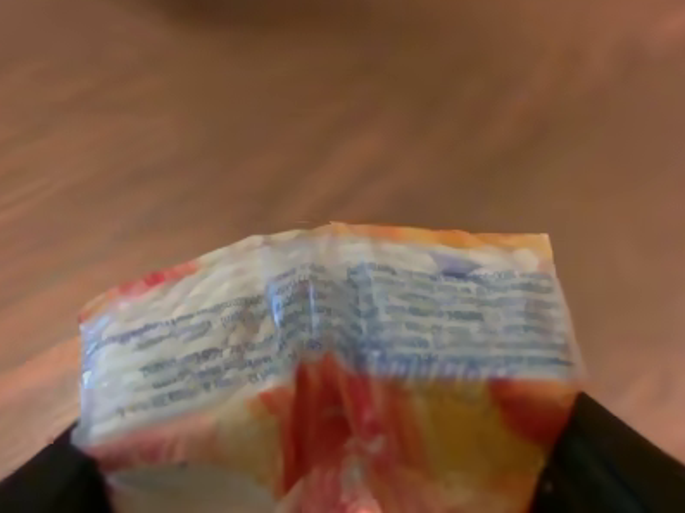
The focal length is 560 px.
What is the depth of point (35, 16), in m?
0.241
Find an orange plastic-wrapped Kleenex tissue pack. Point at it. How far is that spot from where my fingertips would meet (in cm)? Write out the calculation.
Where the fingertips would meet: pixel (323, 405), depth ~ 9.5 cm
Orange plastic-wrapped Kleenex tissue pack: pixel (332, 368), depth ~ 6.8 cm
Ahead = object depth - fingertip depth = 6.8 - 9.5 = -2.7 cm
Right of the fingertips ~ 0.1 cm
Down from the fingertips ~ -1.4 cm
Straight-line distance = sqrt(ahead**2 + right**2 + down**2) = sqrt((-2.7)**2 + 0.1**2 + (-1.4)**2) = 3.0 cm
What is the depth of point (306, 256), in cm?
7.6
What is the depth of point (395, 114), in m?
0.275
